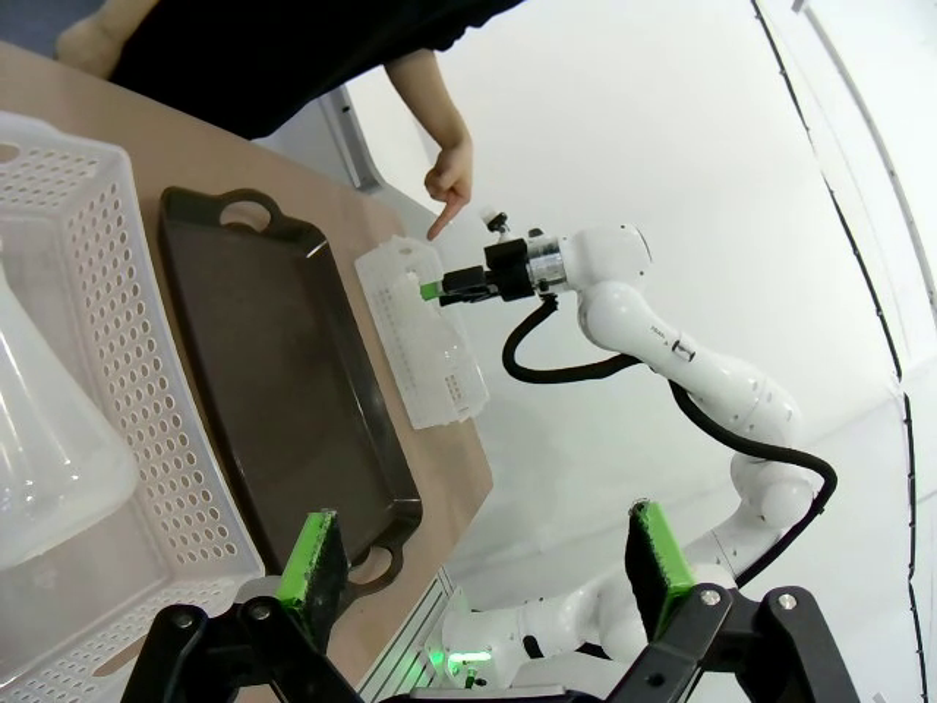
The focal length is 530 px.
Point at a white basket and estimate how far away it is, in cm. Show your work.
Location: (437, 374)
Edges: (389, 242), (454, 420)
Size in pixels = sqrt((454 - 389)**2 + (420 - 242)**2) = 189 px
Physical size ~ 26.7 cm
Depth = focal length * physical size / size in pixels = 530 * 26.7 / 189 = 74.9 cm
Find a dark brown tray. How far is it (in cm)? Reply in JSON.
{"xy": [300, 428], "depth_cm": 49.8}
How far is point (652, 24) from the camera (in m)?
1.384
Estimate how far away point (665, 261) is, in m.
1.500
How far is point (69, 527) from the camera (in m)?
0.171
